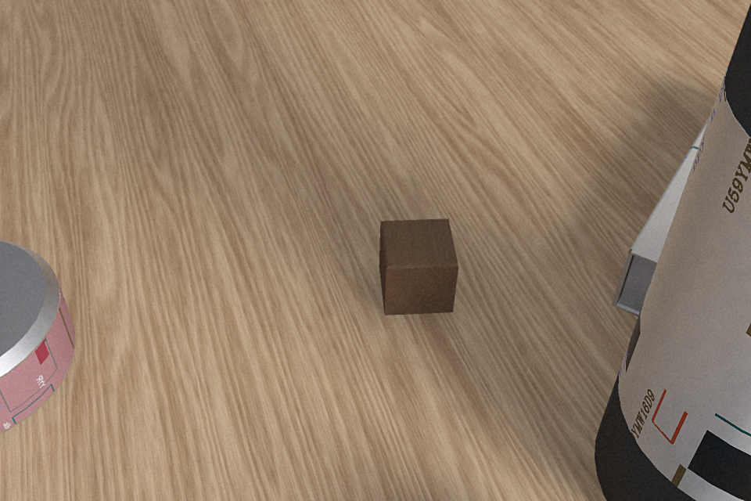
### i need the depth for the spot at (569, 89)
A. 11 in
B. 19 in
B. 19 in

### Estimate, in the real 3D scene, the distance from the spot at (408, 481) to the cube near (418, 266).
A. 2 in
B. 10 in
C. 6 in
D. 3 in
D. 3 in

### From the spot at (548, 259), how far is the spot at (3, 290)?
A. 4 in
B. 9 in
B. 9 in

### Give me the range from the camera to the cube near (418, 266).
A. 6 in
B. 13 in
B. 13 in

### I'm trying to tell which is farther from the camera, the spot at (548, 259) or the spot at (3, 290).
A. the spot at (3, 290)
B. the spot at (548, 259)
B. the spot at (548, 259)

### The spot at (569, 89) from the spot at (53, 337), distance?
A. 13 in
B. 7 in
C. 47 in
D. 24 in
A. 13 in

### What's nearer the camera in this picture, the spot at (53, 337) or the spot at (375, 228)?
A. the spot at (375, 228)
B. the spot at (53, 337)
B. the spot at (53, 337)

